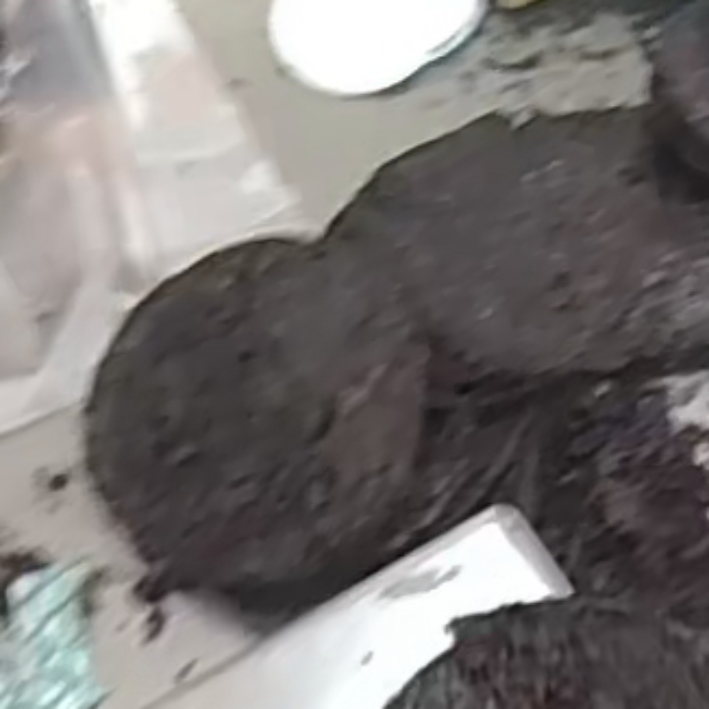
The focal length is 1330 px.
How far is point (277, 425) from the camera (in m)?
0.743
